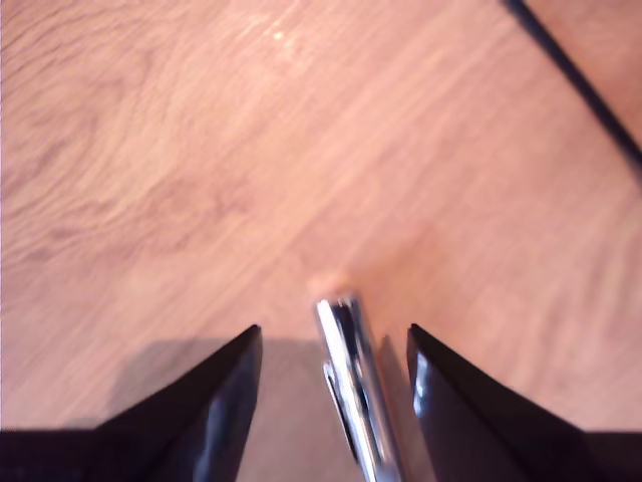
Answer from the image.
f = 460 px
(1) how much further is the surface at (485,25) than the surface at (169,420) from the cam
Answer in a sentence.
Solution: Along the viewing axis, the surface at (485,25) lies beyond the surface at (169,420) by 0.081 m.
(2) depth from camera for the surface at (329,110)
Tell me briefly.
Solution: The surface at (329,110) is at a depth of 0.158 m.
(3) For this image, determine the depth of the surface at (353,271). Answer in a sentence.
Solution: The distance from the camera to the surface at (353,271) is 0.165 m.
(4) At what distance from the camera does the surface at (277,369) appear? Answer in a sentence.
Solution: From the viewpoint of this photo, the surface at (277,369) is 0.165 m away.
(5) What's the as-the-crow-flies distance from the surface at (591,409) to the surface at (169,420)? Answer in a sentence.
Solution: Between the surface at (591,409) and the surface at (169,420), the distance is 0.172 m.
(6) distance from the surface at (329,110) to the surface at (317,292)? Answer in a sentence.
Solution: The segment joining the surface at (329,110) and the surface at (317,292) has a length of 0.064 m.
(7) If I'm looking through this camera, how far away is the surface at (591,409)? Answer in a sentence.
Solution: In this image, the depth of the surface at (591,409) is roughly 0.183 m.
